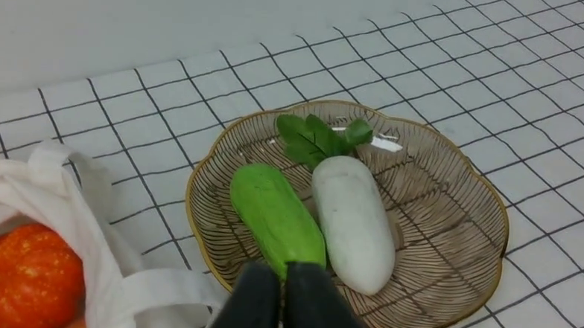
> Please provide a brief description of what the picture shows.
A round, see-through basket holding a green item, a whitish item and some green leaves rests on a white surface with dark grid lines, with a white cloth-like material and a red-orange object at the left.
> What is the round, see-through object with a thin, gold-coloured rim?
A basket or bowl
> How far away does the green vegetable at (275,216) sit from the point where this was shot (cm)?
48.7 cm
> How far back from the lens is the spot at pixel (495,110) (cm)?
68.7 cm
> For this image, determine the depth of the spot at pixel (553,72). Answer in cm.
74.9 cm
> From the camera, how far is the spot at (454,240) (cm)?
54.3 cm
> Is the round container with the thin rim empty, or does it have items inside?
It has items inside
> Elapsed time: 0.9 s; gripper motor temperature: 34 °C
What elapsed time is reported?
The reported elapsed time is 0.9 s.
